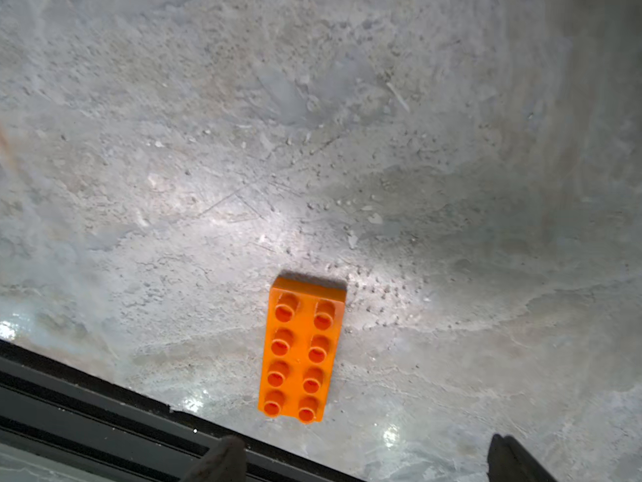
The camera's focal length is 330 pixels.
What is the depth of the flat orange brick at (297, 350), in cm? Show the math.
True span ~ 6.6 cm
Edges: (286, 415), (311, 276)
Apparent span = sqrt((311 - 286)**2 + (415 - 276)**2) = 141 px
Distance from the camera = focal length * true span / apparent span = 330 * 6.6 / 141 = 15.4 cm
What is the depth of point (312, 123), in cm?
12.2
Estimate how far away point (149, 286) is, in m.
0.146
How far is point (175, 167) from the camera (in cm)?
12.7
